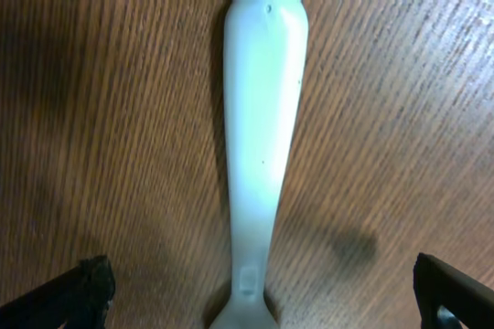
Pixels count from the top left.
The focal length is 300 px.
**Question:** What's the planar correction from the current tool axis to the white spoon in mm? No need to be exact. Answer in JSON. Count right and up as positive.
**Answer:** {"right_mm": 3, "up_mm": 71}

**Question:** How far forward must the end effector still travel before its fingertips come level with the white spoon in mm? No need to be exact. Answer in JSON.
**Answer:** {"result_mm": 11}

